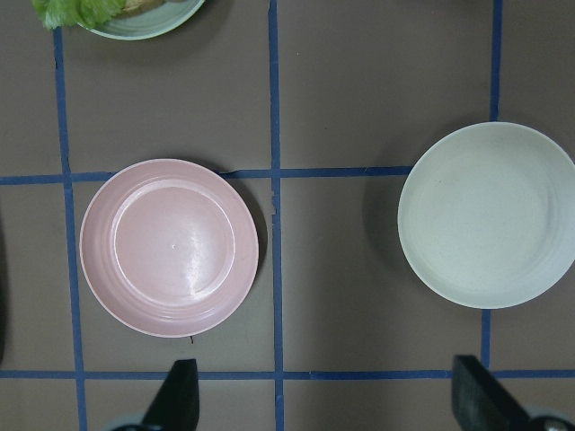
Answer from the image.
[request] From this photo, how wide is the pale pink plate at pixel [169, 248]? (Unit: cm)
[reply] 20.2
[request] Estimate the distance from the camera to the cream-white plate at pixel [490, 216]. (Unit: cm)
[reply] 46.6
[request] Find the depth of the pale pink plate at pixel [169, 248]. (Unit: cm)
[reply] 48.8
